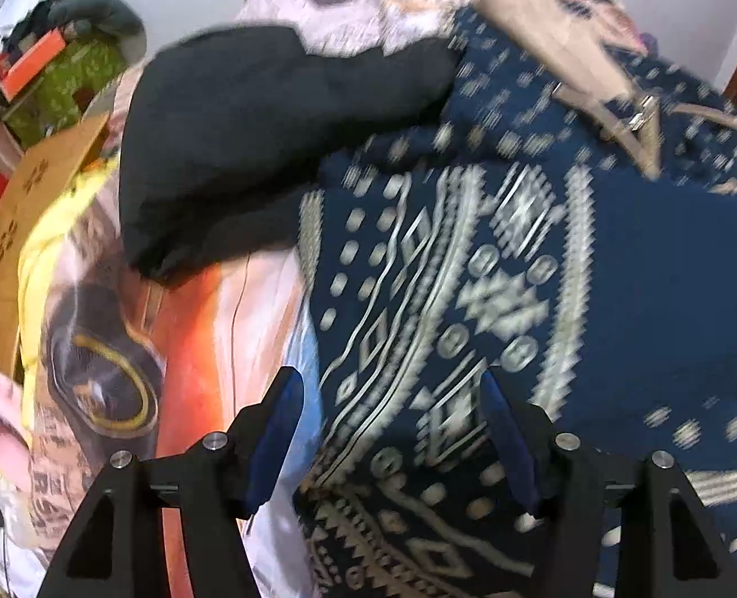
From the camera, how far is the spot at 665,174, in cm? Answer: 16.1
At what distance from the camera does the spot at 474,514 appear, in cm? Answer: 11.2
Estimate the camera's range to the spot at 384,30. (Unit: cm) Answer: 31.0
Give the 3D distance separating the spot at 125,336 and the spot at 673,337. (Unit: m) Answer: 0.354
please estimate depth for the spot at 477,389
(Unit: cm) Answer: 13.6
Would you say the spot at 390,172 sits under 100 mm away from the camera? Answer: no
